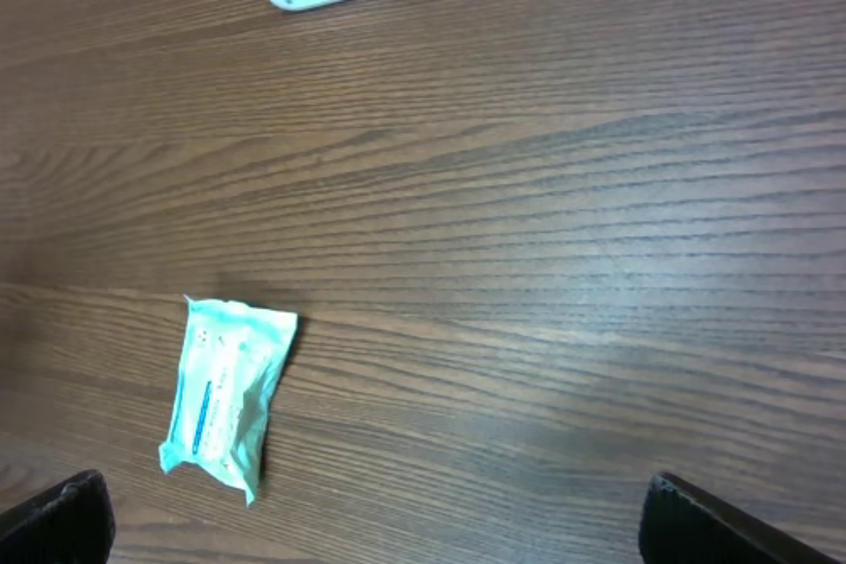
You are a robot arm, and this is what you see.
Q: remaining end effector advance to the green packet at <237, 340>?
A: Around 9.8 in.
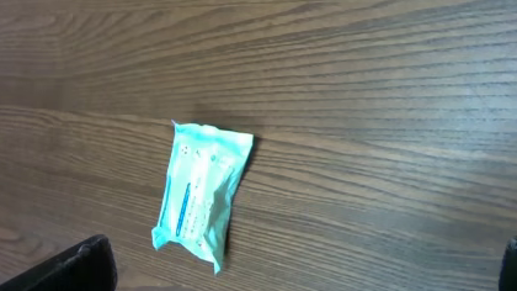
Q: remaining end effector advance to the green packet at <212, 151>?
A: Around 9.7 in.
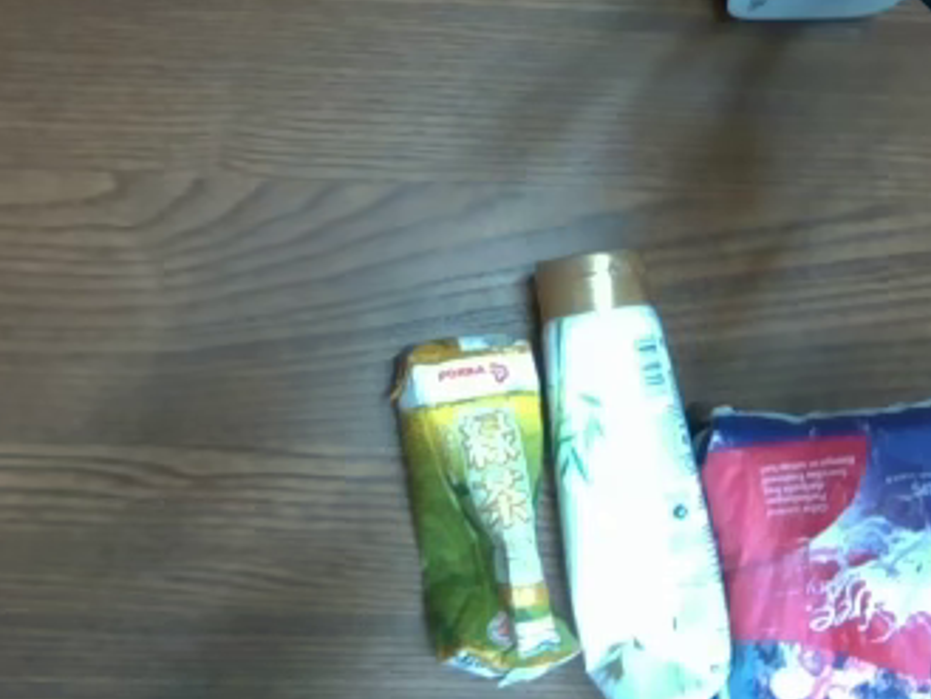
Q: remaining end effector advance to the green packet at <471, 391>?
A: Around 9.6 in.
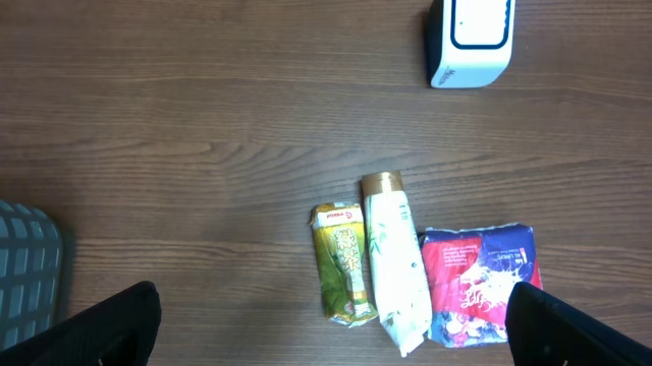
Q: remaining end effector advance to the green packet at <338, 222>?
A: Around 9.6 in.
